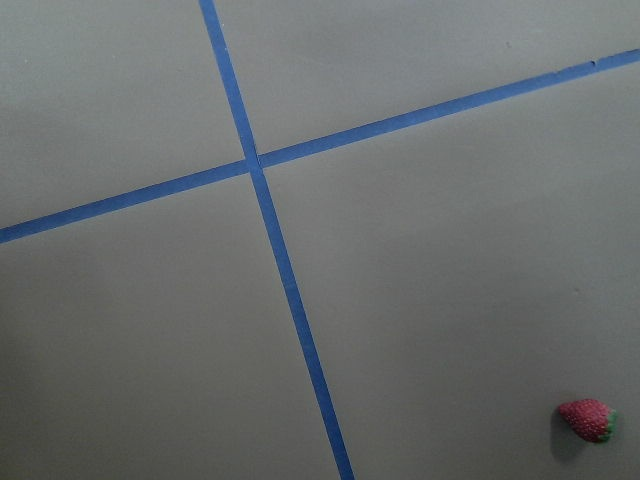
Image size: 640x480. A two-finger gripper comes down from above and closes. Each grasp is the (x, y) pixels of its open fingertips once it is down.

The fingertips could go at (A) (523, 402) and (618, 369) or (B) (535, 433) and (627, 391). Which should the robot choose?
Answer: B

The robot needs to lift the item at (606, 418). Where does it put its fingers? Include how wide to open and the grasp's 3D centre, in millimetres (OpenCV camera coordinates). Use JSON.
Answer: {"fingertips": [[539, 433], [625, 395]], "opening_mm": 72, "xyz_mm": [196, 128, 346]}

